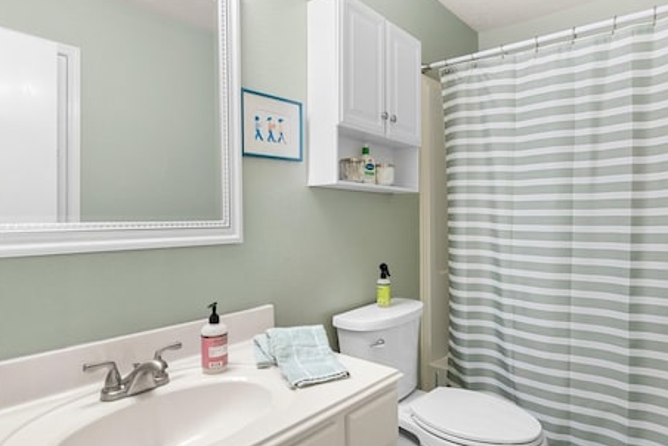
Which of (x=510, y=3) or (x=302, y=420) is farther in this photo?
(x=510, y=3)

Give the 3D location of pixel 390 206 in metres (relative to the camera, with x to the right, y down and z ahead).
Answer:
(0.27, -0.08, 1.93)

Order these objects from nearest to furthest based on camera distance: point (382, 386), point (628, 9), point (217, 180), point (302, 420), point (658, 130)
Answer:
point (302, 420) → point (382, 386) → point (217, 180) → point (658, 130) → point (628, 9)

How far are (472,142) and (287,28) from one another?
40.2 inches

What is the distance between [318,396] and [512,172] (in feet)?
4.55

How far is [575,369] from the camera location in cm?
168

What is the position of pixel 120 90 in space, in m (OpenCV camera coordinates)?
(-0.53, -0.33, 1.09)

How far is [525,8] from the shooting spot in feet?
7.45

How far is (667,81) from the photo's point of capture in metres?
1.48

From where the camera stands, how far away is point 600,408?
1.63 m

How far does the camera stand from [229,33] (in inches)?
50.1

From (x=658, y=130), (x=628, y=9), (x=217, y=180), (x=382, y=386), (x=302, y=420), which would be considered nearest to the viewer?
(x=302, y=420)

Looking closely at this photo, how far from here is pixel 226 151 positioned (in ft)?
4.19

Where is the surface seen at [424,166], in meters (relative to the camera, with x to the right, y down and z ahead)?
(0.47, -0.29, 2.12)

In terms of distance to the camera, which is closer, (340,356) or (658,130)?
(340,356)

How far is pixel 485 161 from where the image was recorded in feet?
6.34

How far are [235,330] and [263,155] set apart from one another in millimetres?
554

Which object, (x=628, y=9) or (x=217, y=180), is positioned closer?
(x=217, y=180)

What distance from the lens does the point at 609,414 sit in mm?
1604

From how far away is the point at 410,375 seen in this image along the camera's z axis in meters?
1.68

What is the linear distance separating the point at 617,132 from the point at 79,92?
5.92 ft

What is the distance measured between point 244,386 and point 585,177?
4.96 feet

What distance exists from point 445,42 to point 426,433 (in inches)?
77.4
